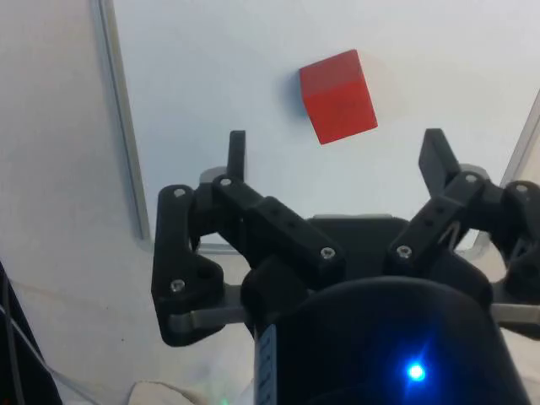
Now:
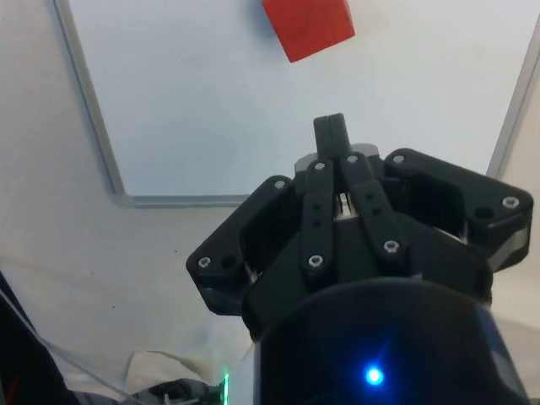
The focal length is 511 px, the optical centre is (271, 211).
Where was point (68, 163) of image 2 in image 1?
[102, 209]
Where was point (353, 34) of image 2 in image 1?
[375, 125]
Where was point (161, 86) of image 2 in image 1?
[197, 149]
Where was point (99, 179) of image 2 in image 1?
[128, 224]
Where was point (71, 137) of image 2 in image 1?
[108, 188]
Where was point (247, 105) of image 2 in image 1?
[272, 169]
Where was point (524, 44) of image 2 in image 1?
[518, 132]
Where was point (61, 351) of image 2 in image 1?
[65, 379]
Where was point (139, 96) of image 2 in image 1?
[176, 157]
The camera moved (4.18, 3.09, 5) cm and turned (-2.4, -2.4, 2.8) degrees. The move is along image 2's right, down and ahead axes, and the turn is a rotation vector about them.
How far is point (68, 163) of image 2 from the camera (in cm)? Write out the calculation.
Match in image 1: (102, 209)
Lens distortion: small
Without the rotation = (102, 209) rotated by (2.4, 2.4, -2.8) degrees = (125, 195)
Parallax in x = 125 - 68 = 57 px
Pixels from centre = 125 - 271 = -146 px
Depth = (focal length · move right - pixels from centre · move ahead) / parallax = (511 · 4.18 - (-146) · 5) / 57 = (2135.98 - (-730)) / 57 = 2865.98 / 57 = 50.3 cm
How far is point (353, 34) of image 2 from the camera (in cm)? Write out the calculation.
Match in image 1: (375, 125)
Lens distortion: small
Without the rotation = (375, 125) rotated by (2.4, 2.4, -2.8) degrees = (393, 96)
Parallax in y = 96 - 34 = 62 px
Pixels from centre = 96 - 211 = -115 px
Depth = (focal length · move down - pixels from centre · move ahead) / parallax = (511 · 3.09 - (-115) · 5) / 62 = (1578.99 - (-575)) / 62 = 2153.99 / 62 = 34.7 cm
